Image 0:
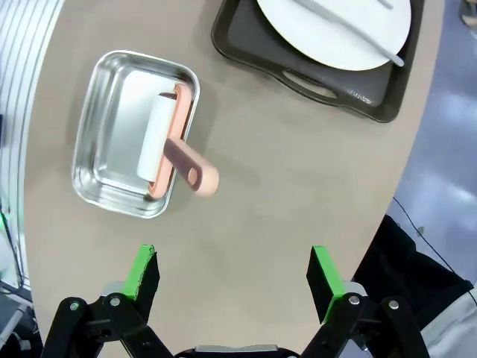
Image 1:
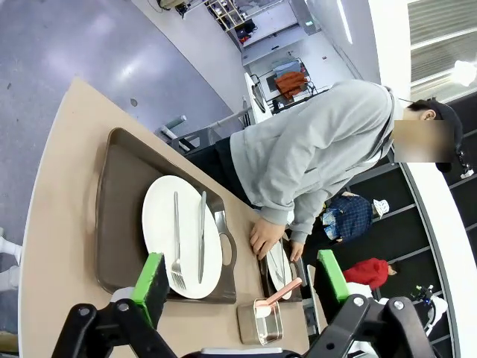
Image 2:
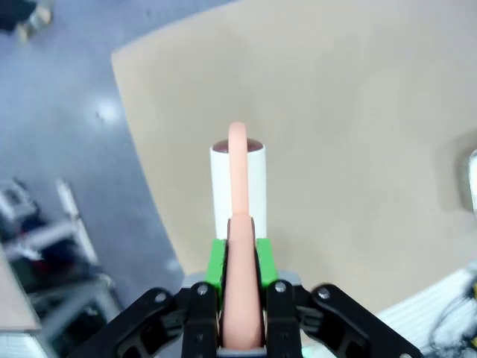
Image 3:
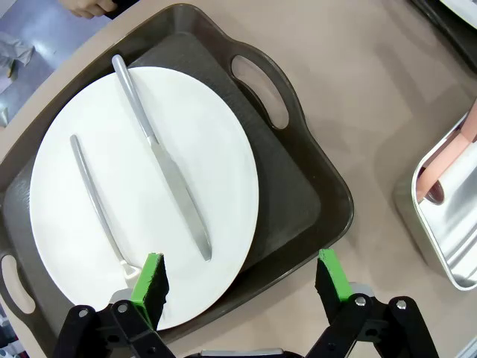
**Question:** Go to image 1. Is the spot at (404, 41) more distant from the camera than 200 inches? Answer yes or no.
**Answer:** no

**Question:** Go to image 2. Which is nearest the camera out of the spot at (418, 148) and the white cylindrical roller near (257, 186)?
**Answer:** It looks like the white cylindrical roller near (257, 186) is nearer.

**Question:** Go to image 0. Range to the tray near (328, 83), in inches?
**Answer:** About 13.5 inches from the camera.

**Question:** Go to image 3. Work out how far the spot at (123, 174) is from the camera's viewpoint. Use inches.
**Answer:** Close to 9.5 inches.

